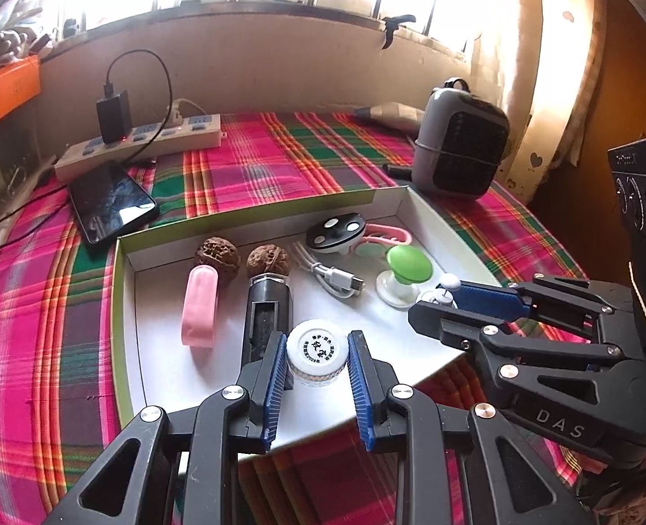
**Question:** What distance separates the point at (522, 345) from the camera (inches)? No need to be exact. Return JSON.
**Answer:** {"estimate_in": 3}

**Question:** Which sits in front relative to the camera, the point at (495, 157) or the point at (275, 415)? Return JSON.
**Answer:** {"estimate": "point at (275, 415)"}

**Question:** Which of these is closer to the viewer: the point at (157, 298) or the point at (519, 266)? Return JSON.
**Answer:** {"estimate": "point at (157, 298)"}

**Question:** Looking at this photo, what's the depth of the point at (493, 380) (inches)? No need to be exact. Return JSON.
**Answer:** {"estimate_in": 3}

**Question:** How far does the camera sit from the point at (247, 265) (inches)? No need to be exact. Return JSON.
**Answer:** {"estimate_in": 7}

